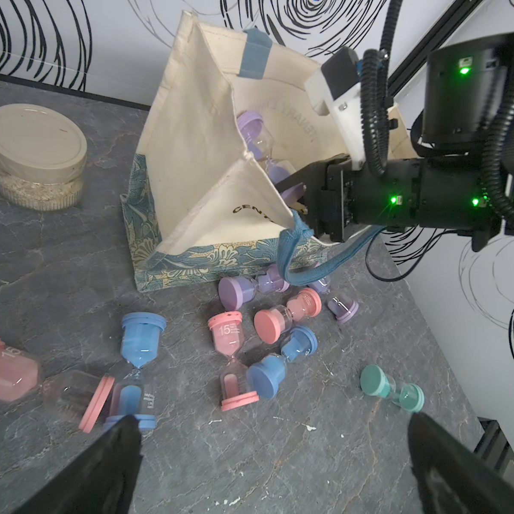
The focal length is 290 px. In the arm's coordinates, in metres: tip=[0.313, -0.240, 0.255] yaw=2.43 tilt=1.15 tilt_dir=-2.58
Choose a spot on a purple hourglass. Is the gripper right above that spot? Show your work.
Purple hourglass: at (255, 131)
Where the gripper would land: (127, 450)
Gap right in the image ≈ 0.044 m
Gap up in the image ≈ 0.323 m
Image right, in the arm's axes = (cos(yaw), sin(yaw)) = (cos(2.43), sin(2.43)) = (-0.757, 0.653)
Image up, in the arm's axes = (-sin(yaw), cos(yaw)) = (-0.653, -0.757)
Move = gap right · image right + gap up · image up = 0.044 · (-0.757, 0.653) + 0.323 · (-0.653, -0.757) = (-0.244, -0.216) m
Goal = tip + move = (0.313, -0.240) + (-0.244, -0.216) = (0.069, -0.456) m
Distance to move = √((-0.244)² + (-0.216)²) = 0.326 m
Lined up (within 0.02 m)? 0.326 ≥ 0.02, so no
